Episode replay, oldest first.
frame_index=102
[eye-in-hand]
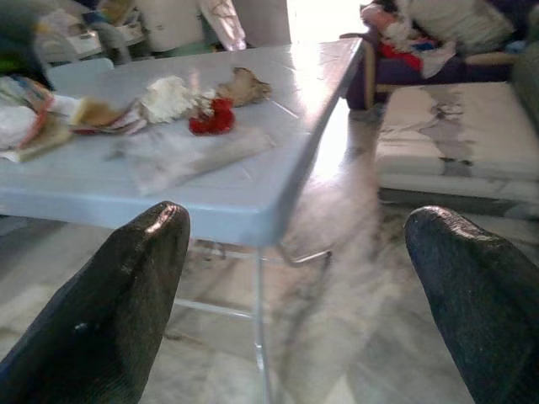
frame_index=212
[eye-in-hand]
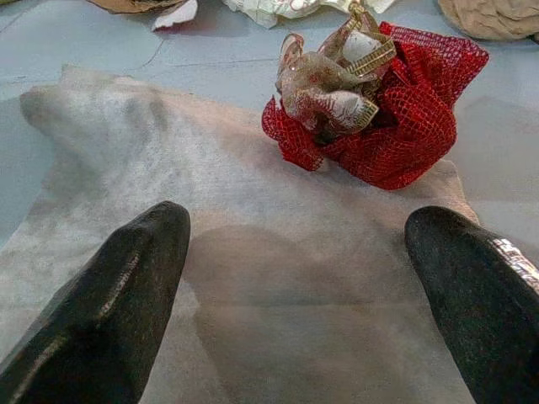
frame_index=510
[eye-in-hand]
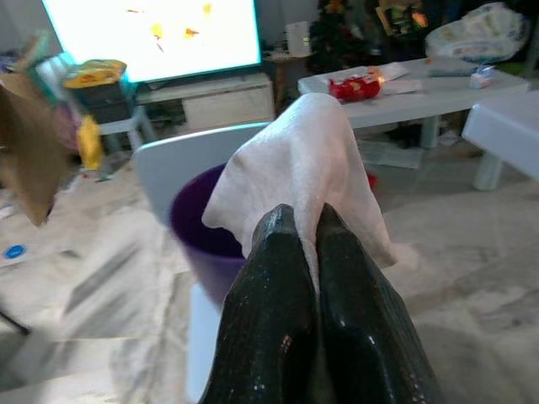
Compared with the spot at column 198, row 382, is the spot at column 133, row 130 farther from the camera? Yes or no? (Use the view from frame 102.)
No.
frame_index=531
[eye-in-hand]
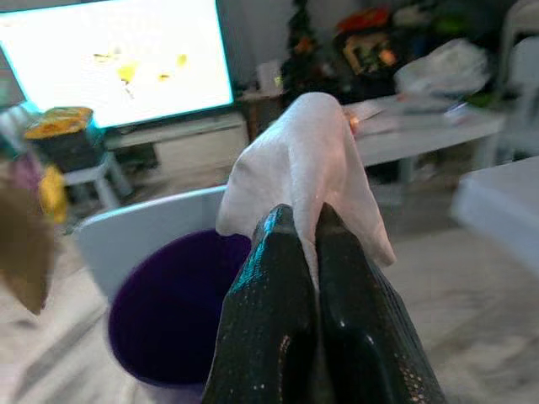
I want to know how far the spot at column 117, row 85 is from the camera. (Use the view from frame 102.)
796 mm.
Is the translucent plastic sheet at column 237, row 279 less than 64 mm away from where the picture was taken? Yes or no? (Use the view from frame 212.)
No.
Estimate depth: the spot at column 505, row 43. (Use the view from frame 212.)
161 mm.
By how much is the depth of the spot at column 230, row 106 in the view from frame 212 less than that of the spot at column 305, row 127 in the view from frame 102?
256 mm.
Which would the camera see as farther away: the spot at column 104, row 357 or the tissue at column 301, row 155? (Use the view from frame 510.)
The spot at column 104, row 357.
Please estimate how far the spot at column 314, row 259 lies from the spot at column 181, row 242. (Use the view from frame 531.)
516 mm.
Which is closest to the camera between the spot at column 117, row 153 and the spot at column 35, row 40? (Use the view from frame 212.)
The spot at column 117, row 153.
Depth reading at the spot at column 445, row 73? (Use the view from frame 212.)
99 mm.
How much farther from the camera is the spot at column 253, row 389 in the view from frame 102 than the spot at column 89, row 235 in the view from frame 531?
295 mm.
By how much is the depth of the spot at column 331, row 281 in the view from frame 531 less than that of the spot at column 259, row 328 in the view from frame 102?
807 mm.
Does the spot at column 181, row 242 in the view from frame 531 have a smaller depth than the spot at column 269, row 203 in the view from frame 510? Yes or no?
No.
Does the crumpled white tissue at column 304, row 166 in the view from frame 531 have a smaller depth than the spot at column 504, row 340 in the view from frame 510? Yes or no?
Yes.
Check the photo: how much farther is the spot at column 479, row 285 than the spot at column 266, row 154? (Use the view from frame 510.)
925 mm.
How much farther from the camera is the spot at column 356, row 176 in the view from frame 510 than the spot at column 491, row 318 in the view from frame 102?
54 mm.
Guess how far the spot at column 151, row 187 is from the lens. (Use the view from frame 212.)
119 mm.
